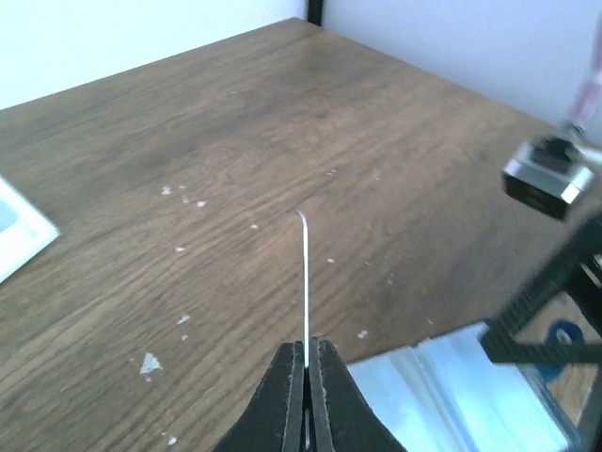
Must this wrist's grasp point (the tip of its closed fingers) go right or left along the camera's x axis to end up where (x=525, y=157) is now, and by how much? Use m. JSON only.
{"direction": "right", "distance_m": 0.129}

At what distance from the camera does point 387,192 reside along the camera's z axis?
42.4 centimetres

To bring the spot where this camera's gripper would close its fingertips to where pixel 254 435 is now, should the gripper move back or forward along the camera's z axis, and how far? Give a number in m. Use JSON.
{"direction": "back", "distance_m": 0.042}

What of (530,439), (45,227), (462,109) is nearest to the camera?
(530,439)

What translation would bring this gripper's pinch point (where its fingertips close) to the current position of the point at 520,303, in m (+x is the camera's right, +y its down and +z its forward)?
(0.102, 0.000, 0.078)

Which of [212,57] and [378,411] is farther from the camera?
[212,57]

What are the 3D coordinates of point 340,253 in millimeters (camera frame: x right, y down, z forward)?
(34, 24, 359)

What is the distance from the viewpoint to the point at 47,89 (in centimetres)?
51.8

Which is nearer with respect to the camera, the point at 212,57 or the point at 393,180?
the point at 393,180

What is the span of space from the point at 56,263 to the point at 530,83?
0.684m

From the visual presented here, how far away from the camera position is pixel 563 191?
0.200 meters

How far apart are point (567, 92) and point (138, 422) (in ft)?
2.234

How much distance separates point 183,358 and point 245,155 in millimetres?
255

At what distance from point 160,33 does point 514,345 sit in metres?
0.652

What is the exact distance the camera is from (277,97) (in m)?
0.550

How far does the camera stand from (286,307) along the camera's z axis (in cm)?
31.7

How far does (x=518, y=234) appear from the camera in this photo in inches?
15.44

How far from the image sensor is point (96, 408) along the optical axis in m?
0.254

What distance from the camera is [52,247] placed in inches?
13.52

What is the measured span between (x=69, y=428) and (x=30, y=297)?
123 millimetres

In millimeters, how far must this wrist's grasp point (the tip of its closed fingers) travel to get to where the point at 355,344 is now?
215

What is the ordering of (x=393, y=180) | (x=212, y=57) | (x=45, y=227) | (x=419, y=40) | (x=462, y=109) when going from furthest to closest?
(x=419, y=40) > (x=212, y=57) > (x=462, y=109) > (x=393, y=180) > (x=45, y=227)

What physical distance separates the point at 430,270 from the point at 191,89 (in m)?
0.432

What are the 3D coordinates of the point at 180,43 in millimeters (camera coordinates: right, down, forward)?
(-214, -318, 627)

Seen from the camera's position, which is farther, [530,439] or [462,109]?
[462,109]

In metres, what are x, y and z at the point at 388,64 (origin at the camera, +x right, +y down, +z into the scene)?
(0.149, -0.292, 0.650)

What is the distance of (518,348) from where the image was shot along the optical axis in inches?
6.71
